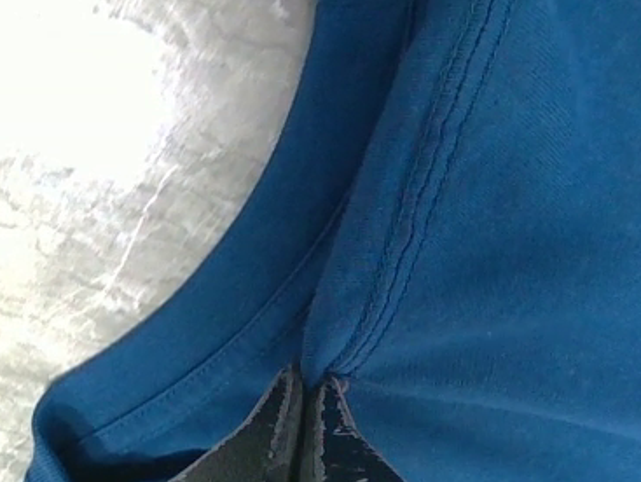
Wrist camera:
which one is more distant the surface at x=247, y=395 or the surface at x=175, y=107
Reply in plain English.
The surface at x=247, y=395 is farther.
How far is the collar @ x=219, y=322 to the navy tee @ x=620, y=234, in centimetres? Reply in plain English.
About 9.8 cm apart.
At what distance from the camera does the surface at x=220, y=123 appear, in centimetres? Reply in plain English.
Its depth is about 14.4 cm.
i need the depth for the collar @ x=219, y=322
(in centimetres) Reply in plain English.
Depth: 16.6 cm.
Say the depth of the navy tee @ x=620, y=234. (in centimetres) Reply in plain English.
It's 15.9 cm away.
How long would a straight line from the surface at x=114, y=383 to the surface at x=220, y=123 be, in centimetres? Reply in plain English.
~7.3 cm
